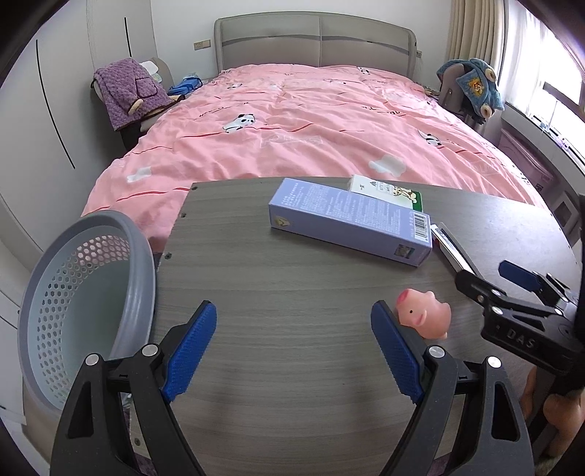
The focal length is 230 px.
<question>What is the true 3D distance from the pink cover seen at (310, 121) to the grey wooden table seen at (277, 292)?</question>
<answer>514 millimeters</answer>
<question>Please determine how far apart point (377, 116) and the long lavender box seen at (347, 222) are.</question>
<answer>578 millimeters</answer>
<question>How far is the long lavender box seen at (347, 222) from me, looking through this camera?</question>
<answer>182 millimeters</answer>
<question>What's the z-distance of the pink toy pig seen at (426, 314) from the camera?</question>
<answer>132 millimeters</answer>
<question>How far from the camera would you say point (313, 141) is?</question>
<answer>469 millimeters</answer>
<question>I'm wondering how far the pink toy pig seen at (426, 314) is from point (342, 182).</question>
<answer>184 millimeters</answer>
<question>distance from camera to the pink cover seen at (310, 121)?</question>
<answer>525 millimeters</answer>
